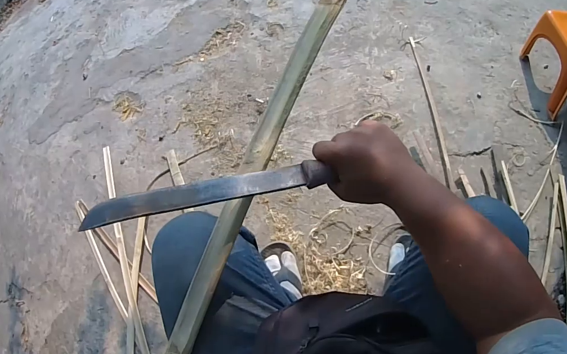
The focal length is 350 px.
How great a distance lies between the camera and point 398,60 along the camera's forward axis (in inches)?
39.13

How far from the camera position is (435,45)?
996mm

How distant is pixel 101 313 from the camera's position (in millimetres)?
825

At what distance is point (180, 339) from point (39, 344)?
31.07 inches

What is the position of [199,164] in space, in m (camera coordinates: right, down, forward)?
(-0.233, -0.035, 0.942)

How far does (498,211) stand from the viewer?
40.1 cm

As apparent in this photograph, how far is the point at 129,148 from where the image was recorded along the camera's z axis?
1003 mm

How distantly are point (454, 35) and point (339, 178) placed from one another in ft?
3.036

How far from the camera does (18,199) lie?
983 mm

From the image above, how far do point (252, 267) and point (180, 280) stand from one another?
103mm

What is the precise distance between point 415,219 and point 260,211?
0.576 meters

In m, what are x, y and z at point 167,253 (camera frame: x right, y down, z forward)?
(-0.164, 0.108, 0.462)

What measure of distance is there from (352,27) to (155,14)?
823mm

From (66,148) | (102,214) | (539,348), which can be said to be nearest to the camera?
(539,348)

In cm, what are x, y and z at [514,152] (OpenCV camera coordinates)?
(64.6, -6.9, 81.3)

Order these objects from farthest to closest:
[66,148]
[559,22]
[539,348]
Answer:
[66,148], [559,22], [539,348]

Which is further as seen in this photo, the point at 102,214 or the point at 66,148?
the point at 66,148

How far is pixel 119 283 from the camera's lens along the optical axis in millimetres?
843

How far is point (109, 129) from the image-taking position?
41.18 inches

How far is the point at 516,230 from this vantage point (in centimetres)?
39.8

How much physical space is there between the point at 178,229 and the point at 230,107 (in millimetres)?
606

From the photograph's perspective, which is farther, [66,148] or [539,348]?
[66,148]
